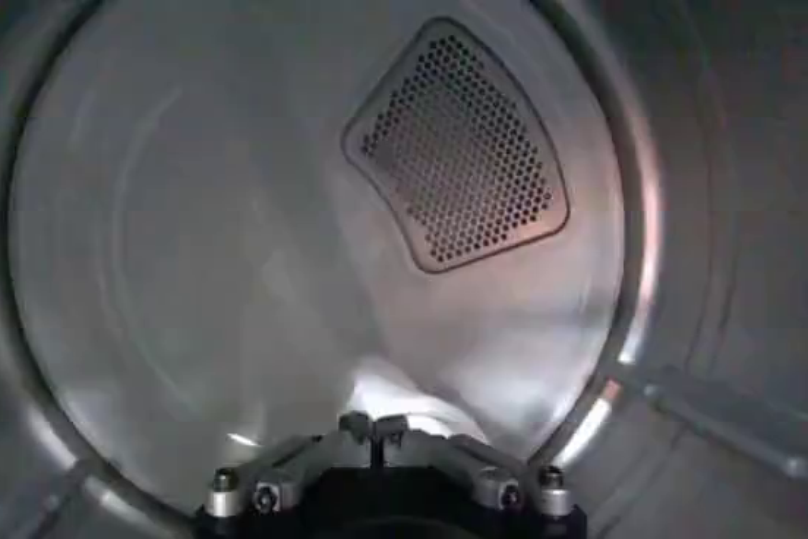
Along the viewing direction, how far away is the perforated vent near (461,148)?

17.3 inches

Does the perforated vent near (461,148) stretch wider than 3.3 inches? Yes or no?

yes

